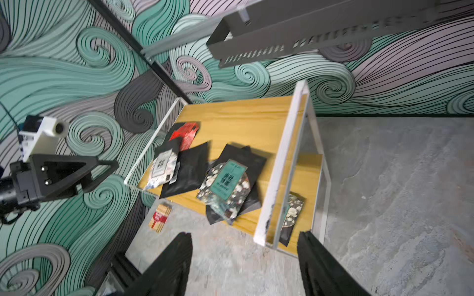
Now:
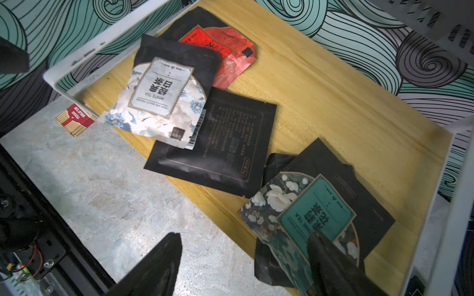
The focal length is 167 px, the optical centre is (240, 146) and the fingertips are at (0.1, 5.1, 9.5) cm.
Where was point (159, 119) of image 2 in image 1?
[161, 176]
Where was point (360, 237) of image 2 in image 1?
[249, 176]
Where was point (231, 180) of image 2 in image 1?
[191, 184]
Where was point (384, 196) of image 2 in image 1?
[266, 150]
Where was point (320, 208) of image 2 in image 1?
[228, 174]
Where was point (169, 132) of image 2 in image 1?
[165, 178]
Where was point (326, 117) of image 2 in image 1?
[234, 131]
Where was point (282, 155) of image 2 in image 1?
[212, 161]
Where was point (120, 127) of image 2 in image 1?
[150, 187]
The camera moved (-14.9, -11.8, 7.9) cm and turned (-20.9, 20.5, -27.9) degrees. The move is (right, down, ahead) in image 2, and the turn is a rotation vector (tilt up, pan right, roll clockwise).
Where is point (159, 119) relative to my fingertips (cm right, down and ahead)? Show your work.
In image 1: (161, 176)
Lens distortion: small
Without the rotation = (161, 176) rotated by (20.9, -20.5, 27.9) degrees = (73, 42)
Parallax in x = 73 − 159 = -86 px
Pixels from centre = 73 − 240 = -167 px
Depth = (focal length × move right − pixels from centre × move ahead) / parallax = (167 × (-14.9) − (-167) × 7.9) / (-86) = (-2488.3 − (-1319.3)) / (-86) = -1169 / (-86) = 13.6 cm
Right of the camera ≈ -6.7 cm
Down from the camera ≈ -2.0 cm
From the fingertips = (right, down, depth) − fingertips = (-6.7, -2.0, 13.6) − (0.1, 5.1, 9.5) = (-6.8, -7.1, 4.1) cm
Between the fingers? no
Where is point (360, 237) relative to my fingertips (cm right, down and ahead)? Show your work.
In image 1: (249, 176)
Lens distortion: small
Without the rotation = (249, 176) rotated by (20.9, -20.5, 27.9) degrees = (188, 102)
Parallax in x = 188 − 360 = -172 px
Pixels from centre = 188 − 240 = -52 px
Depth = (focal length × move right − pixels from centre × move ahead) / parallax = (167 × (-14.9) − (-52) × 7.9) / (-172) = (-2488.3 − (-410.8)) / (-172) = -2077.5 / (-172) = 12.1 cm
Right of the camera ≈ 8.7 cm
Down from the camera ≈ 6.3 cm
From the fingertips = (right, down, depth) − fingertips = (8.7, 6.3, 12.1) − (0.1, 5.1, 9.5) = (8.6, 1.2, 2.6) cm
Between the fingers? no
